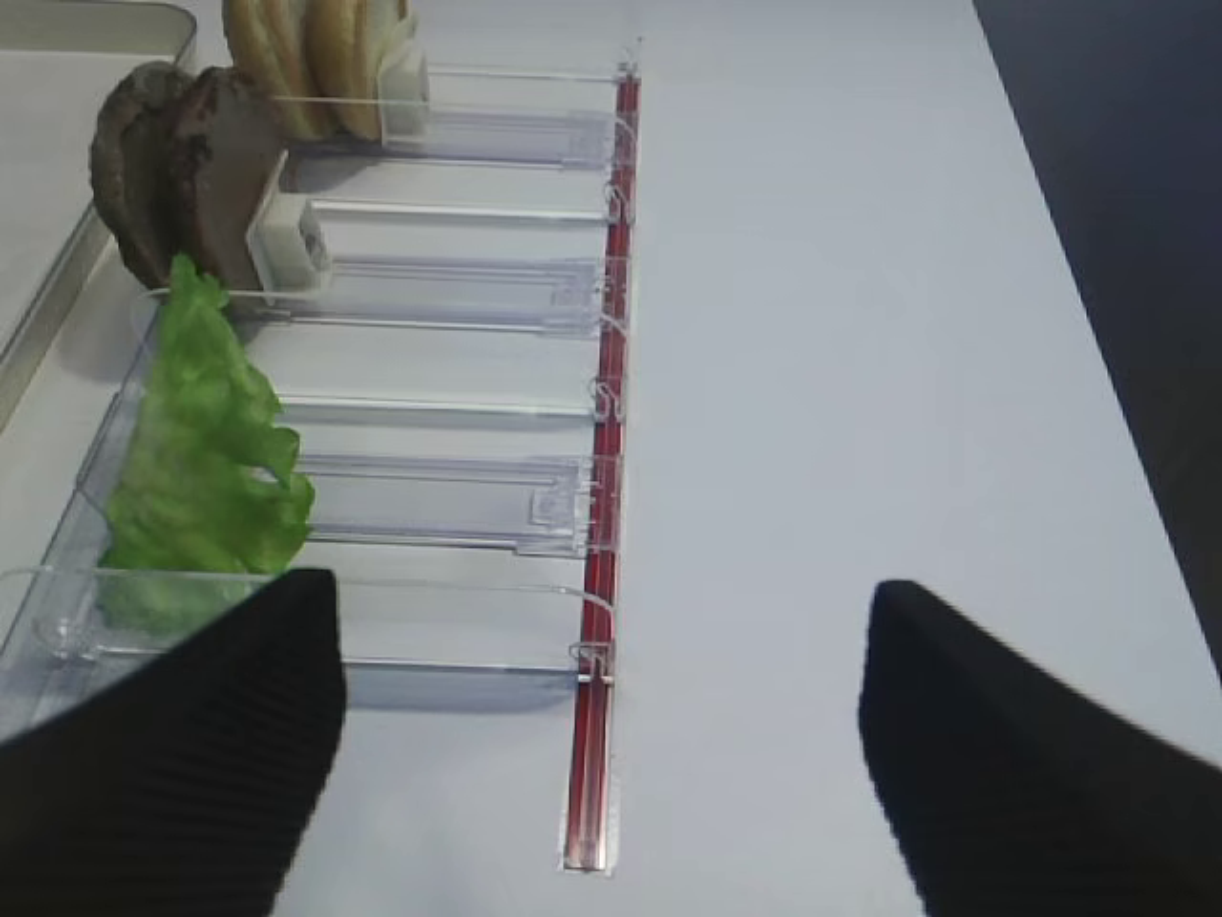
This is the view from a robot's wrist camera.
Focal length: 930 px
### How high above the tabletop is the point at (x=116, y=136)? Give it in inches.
approx. 3.6 inches

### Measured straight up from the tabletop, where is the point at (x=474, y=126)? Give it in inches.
approx. 0.0 inches

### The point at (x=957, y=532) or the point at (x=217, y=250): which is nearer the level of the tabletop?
the point at (x=957, y=532)

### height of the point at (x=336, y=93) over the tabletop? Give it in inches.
approx. 1.8 inches

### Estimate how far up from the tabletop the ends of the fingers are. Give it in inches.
approx. 7.0 inches

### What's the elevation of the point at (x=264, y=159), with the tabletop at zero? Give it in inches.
approx. 2.3 inches

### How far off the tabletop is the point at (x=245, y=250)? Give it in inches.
approx. 1.7 inches

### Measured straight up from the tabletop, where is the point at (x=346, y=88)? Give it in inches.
approx. 2.0 inches

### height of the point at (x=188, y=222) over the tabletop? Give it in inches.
approx. 2.8 inches

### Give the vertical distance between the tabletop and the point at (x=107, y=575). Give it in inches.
approx. 0.9 inches

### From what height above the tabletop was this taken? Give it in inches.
approx. 11.5 inches

